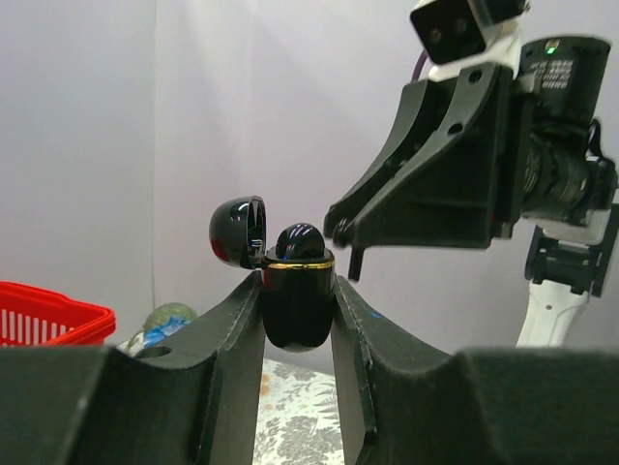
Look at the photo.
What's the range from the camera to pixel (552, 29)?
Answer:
I'd say 0.614 meters.
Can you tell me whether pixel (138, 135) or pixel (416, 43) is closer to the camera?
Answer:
Pixel (416, 43), I think.
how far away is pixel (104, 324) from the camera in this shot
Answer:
0.451 meters.
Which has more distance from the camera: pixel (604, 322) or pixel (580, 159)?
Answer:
The farther one is pixel (604, 322).
